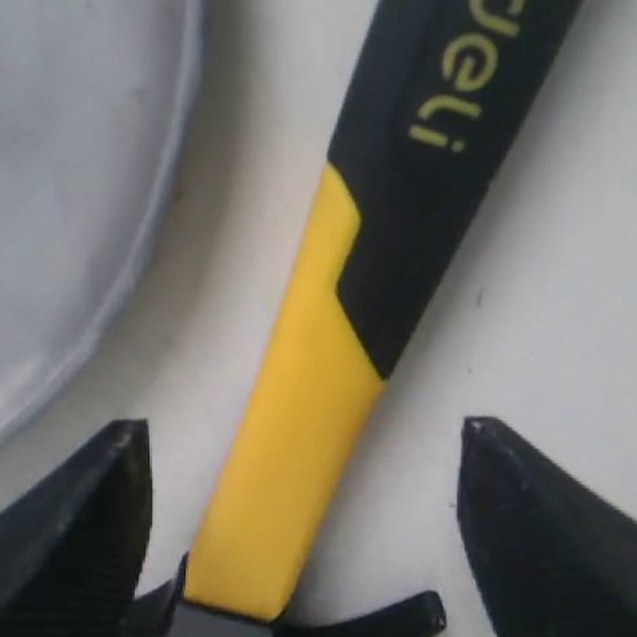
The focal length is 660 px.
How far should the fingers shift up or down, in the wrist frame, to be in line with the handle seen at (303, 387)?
0.6 cm up
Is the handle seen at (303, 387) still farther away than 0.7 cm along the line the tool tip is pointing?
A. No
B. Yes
B
